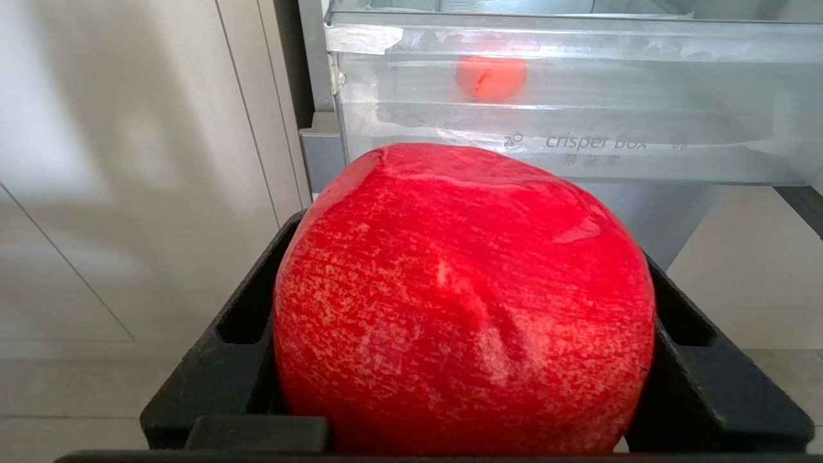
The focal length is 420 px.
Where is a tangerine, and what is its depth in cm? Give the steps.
Position in the image: (491, 76)
Edges: (456, 78), (524, 81)
Size in the image = sqrt((524 - 456)^2 + (81 - 78)^2) = 68 px
Physical size: about 5.4 cm
Distance from the camera = focal length * physical size / size in the image = 420 * 5.4 / 68 = 33.4 cm
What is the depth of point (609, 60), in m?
0.318
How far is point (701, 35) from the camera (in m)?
0.309
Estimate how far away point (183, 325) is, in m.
1.023
